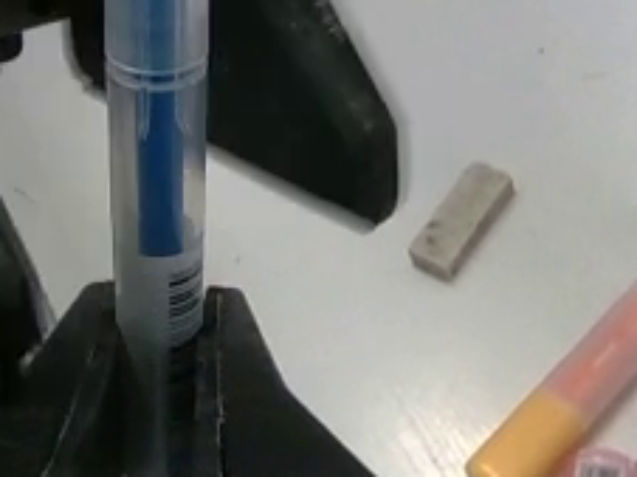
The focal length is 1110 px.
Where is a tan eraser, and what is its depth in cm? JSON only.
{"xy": [480, 193], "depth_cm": 48.0}
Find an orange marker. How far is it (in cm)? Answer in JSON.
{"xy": [517, 461], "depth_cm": 40.0}
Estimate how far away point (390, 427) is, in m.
0.442
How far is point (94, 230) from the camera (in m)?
0.560
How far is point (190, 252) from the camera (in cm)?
12.1
